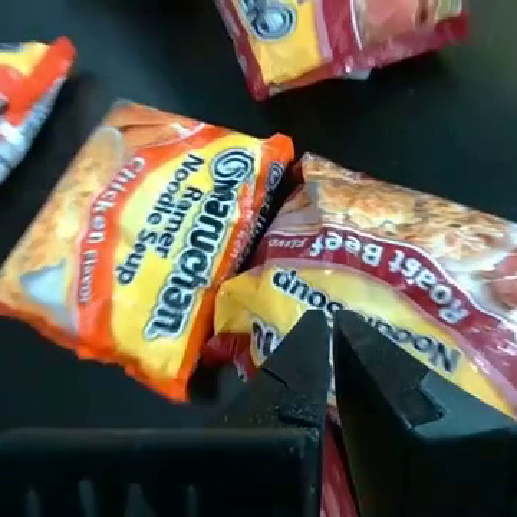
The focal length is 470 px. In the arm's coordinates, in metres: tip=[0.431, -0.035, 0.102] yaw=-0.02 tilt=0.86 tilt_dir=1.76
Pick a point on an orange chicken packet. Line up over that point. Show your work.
Orange chicken packet: pixel (147, 252)
Where the gripper would land: (372, 402)
Error right in the image ≈ -0.084 m
Error up in the image ≈ 0.055 m
Image right, in the arm's axes = (cos(yaw), sin(yaw)) = (cos(-0.02), sin(-0.02)) = (1.000, -0.020)
Image up, in the arm's axes = (-sin(yaw), cos(yaw)) = (0.020, 1.000)
Move = error right × image right + error up × image up = -0.084 × (1.000, -0.020) + 0.055 × (0.020, 1.000) = (-0.083, 0.057) m
New position = tip + move = (0.431, -0.035) + (-0.083, 0.057) = (0.348, 0.022) m
Length of the move = √((-0.083)² + 0.057²) = 0.101 m
Lined up to begin with (within 0.02 m)? 0.101 ≥ 0.02, so no
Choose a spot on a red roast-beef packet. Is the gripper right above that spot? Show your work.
Red roast-beef packet: pixel (467, 287)
Where the gripper would land: (372, 402)
Error right in the image ≈ 0.038 m
Error up in the image ≈ 0.030 m
Image right, in the arm's axes = (cos(yaw), sin(yaw)) = (cos(-0.02), sin(-0.02)) = (1.000, -0.020)
Image up, in the arm's axes = (-sin(yaw), cos(yaw)) = (0.020, 1.000)
Move = error right × image right + error up × image up = 0.038 × (1.000, -0.020) + 0.030 × (0.020, 1.000) = (0.039, 0.029) m
New position = tip + move = (0.431, -0.035) + (0.039, 0.029) = (0.470, -0.006) m
Length of the move = √(0.039² + 0.029²) = 0.049 m
Lined up (within 0.02 m)? 0.049 ≥ 0.02, so no
